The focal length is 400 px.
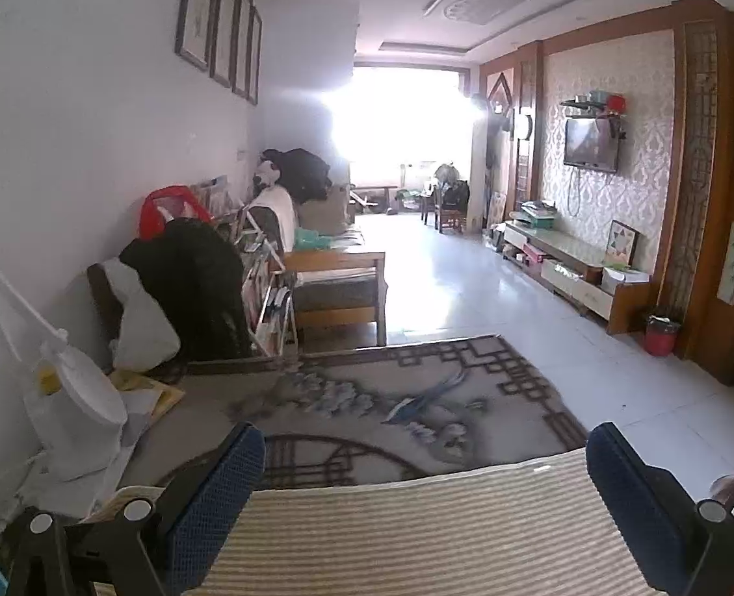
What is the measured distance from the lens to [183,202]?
3.824ft

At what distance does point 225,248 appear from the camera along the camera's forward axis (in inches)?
36.47

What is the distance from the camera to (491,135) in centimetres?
456.4

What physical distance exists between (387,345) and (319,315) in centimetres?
46.7

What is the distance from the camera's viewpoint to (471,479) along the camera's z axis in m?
0.453

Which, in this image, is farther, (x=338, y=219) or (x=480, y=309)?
(x=338, y=219)

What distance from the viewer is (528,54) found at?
3411 mm

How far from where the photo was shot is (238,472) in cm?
9.4

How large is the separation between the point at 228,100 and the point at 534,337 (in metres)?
2.338

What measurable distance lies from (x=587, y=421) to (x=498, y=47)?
4.102m

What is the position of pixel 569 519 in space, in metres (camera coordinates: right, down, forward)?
(0.227, 0.258, 0.370)

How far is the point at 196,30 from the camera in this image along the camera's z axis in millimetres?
1235

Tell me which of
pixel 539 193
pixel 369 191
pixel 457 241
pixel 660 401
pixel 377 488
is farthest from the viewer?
pixel 369 191

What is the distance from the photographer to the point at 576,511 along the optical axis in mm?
378

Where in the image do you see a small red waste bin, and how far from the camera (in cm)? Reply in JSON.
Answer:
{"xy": [660, 334], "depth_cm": 195.8}

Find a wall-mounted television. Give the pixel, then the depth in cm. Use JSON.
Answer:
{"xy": [590, 143], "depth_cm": 272.3}

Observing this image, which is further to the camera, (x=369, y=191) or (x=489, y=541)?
(x=369, y=191)

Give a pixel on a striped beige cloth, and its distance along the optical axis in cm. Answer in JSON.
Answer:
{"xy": [426, 594], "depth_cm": 30.9}

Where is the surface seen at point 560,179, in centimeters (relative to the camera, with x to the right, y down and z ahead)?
(178.0, -114.5, 333.9)

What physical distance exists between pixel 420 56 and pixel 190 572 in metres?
5.446

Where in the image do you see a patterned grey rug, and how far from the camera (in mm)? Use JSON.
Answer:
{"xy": [400, 393], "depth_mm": 648}
